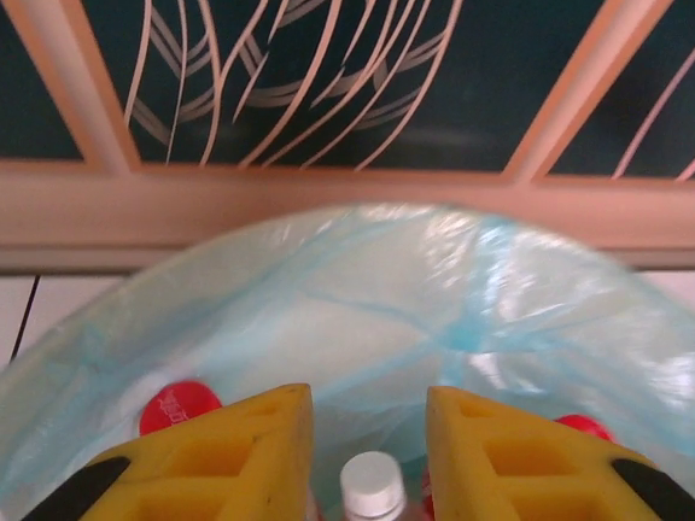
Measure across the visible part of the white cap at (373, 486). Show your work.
Actual size ~ 3.0 cm
Opposite edges: (340, 486), (403, 486)
Size in the image = 403 - 340 = 63 px
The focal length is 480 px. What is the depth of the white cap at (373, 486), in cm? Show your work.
Distance from the camera = focal length * actual size / size in the image = 480 * 3.0 / 63 = 22.9 cm
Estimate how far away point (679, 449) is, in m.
0.162
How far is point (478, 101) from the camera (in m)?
0.354
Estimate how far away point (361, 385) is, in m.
0.221
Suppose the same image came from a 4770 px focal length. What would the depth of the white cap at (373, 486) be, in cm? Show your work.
Distance from the camera = focal length * actual size / size in the image = 4770 * 3.0 / 63 = 227.1 cm
